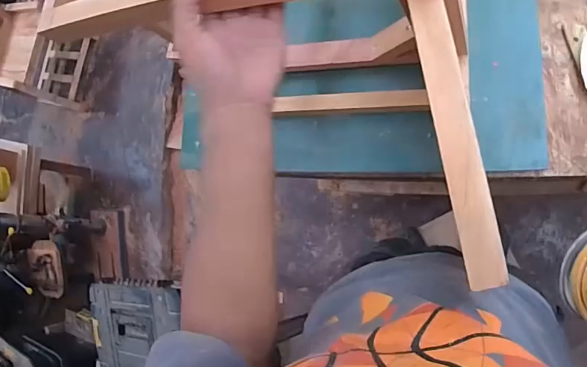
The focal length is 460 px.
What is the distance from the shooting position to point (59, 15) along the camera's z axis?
1.398 ft

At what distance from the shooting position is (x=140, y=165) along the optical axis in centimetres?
223.1

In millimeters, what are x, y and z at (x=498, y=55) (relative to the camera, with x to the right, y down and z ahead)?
(325, -203, 656)

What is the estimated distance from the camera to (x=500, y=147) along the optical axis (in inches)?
25.30

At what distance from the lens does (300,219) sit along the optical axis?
6.148ft

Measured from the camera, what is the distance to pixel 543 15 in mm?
658

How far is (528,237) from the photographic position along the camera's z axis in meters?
1.43

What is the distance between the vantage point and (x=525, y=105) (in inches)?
24.81

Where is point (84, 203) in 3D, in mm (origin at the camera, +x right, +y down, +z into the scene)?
(-1195, 154, 2387)

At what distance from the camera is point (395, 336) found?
13.90 inches

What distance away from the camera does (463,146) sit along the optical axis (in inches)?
11.26

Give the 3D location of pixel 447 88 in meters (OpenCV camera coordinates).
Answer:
(0.103, -0.064, 0.291)
